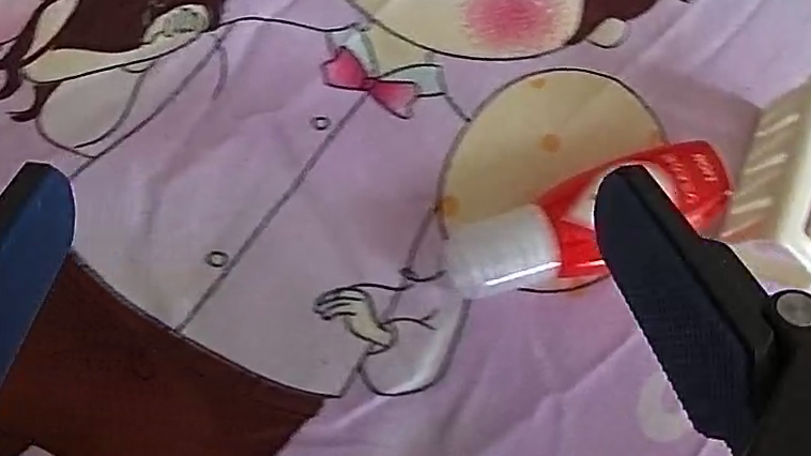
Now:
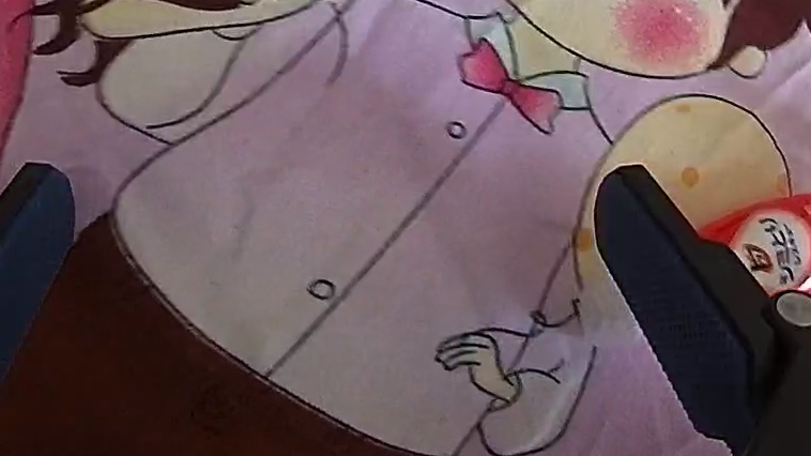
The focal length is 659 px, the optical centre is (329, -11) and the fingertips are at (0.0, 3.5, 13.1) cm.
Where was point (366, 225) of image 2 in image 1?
[249, 206]
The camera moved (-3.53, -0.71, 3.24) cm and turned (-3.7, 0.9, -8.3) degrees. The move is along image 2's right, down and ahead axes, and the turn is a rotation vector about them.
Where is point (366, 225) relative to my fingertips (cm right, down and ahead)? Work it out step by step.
Same point in image 1: (249, 206)
Lens distortion: small
Without the rotation = (249, 206) rotated by (3.7, -0.9, 8.3) degrees = (213, 146)
Disparity in x = 213 - 366 = -153 px
Pixels from centre = 213 - 329 = -116 px
Depth = (focal length * move right - pixels from centre * move ahead) / disparity = (659 * (-3.53) - (-116) * 3.24) / (-153) = (-2326.27 - (-375.84)) / (-153) = -1950.43 / (-153) = 12.7 cm
Right of the camera ~ 0.7 cm
Down from the camera ~ 4.8 cm
Offset = (right, down, depth) - fingertips = (0.7, 4.8, 12.7) - (0.0, 3.5, 13.1) = (0.7, 1.3, -0.4) cm
Between the fingers? maybe
